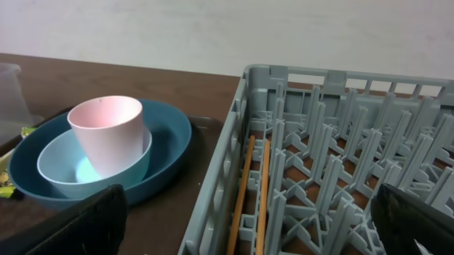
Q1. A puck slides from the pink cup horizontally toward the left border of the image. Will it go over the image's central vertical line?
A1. No

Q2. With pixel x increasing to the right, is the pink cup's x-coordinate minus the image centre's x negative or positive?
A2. Negative

